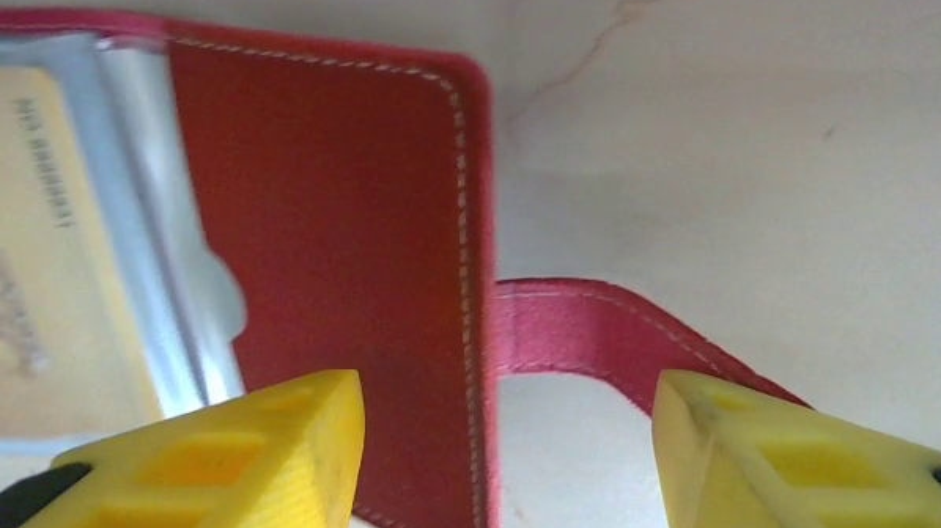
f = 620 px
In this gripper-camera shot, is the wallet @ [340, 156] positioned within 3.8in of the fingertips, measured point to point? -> yes
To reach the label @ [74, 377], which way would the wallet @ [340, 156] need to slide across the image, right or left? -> left
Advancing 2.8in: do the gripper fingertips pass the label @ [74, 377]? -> yes
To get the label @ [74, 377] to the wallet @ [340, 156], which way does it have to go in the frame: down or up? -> up
